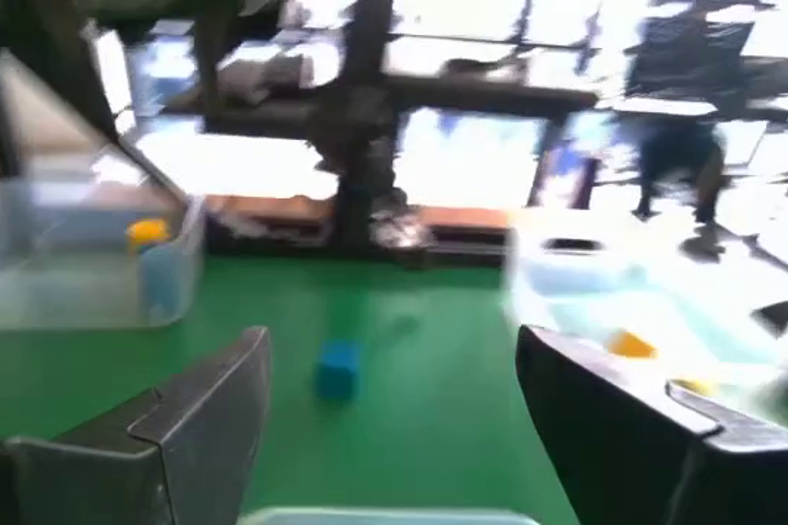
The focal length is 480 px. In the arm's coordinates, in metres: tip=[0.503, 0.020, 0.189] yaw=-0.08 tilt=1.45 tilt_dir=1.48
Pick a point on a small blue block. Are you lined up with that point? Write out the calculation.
Small blue block: pixel (337, 366)
Where the gripper would land if lowered vertically: below the picture
Offset right in the picture ≈ -0.012 m
Offset up in the picture ≈ 0.178 m
Picture right, in the arm's axes = (cos(yaw), sin(yaw)) = (cos(-0.08), sin(-0.08)) = (0.997, -0.080)
Picture up, in the arm's axes = (-sin(yaw), cos(yaw)) = (0.080, 0.997)
Move = offset right × picture right + offset up × picture up = -0.012 × (0.997, -0.080) + 0.178 × (0.080, 0.997) = (0.002, 0.178) m
Goal = tip + move = (0.503, 0.020) + (0.002, 0.178) = (0.505, 0.198) m
Distance to move = √(0.002² + 0.178²) = 0.178 m
Lined up (within 0.02 m)? 0.178 ≥ 0.02, so no
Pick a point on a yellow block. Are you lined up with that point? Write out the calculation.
Yellow block: pixel (629, 347)
Where the gripper would land if lowered vertically: below the picture
Offset right in the picture ≈ 0.220 m
Offset up in the picture ≈ 0.218 m
Picture right, in the arm's axes = (cos(yaw), sin(yaw)) = (cos(-0.08), sin(-0.08)) = (0.997, -0.080)
Picture up, in the arm's axes = (-sin(yaw), cos(yaw)) = (0.080, 0.997)
Move = offset right × picture right + offset up × picture up = 0.220 × (0.997, -0.080) + 0.218 × (0.080, 0.997) = (0.237, 0.200) m
Goal = tip + move = (0.503, 0.020) + (0.237, 0.200) = (0.740, 0.220) m
Distance to move = √(0.237² + 0.200²) = 0.310 m
Lined up (within 0.02 m)? 0.310 ≥ 0.02, so no
